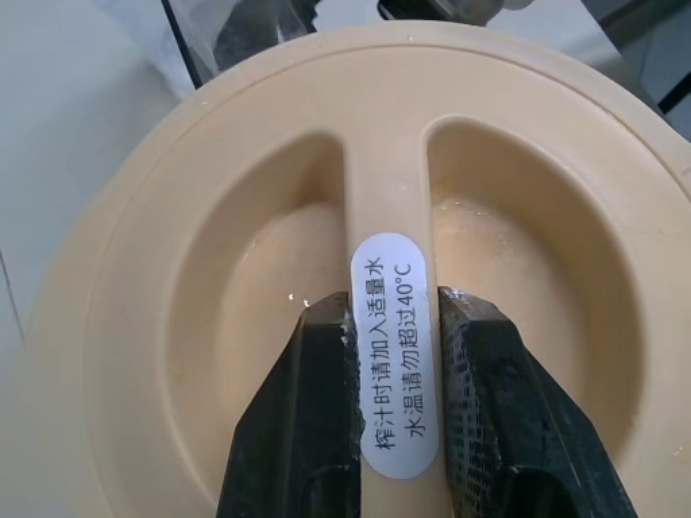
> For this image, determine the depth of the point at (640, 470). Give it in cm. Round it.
9 cm
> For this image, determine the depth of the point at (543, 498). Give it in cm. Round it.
6 cm
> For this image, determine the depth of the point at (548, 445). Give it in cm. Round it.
6 cm
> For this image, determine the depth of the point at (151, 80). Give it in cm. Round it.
33 cm
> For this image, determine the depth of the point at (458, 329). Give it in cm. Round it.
8 cm
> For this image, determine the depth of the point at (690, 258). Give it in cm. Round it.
10 cm
